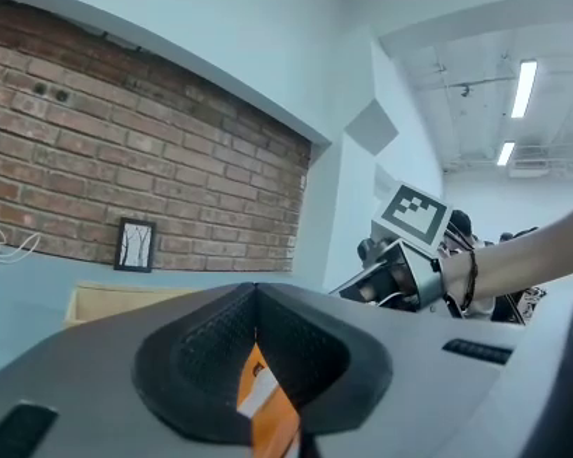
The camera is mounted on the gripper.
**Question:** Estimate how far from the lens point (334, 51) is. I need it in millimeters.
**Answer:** 957 millimeters.

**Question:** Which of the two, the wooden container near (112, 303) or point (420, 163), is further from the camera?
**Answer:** Point (420, 163).

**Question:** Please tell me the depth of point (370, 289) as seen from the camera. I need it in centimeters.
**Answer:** 19 centimeters.

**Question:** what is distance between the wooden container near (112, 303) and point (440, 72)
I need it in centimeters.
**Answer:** 359 centimeters.

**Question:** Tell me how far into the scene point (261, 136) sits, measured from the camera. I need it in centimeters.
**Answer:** 84 centimeters.

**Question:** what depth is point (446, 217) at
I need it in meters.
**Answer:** 0.18 meters.

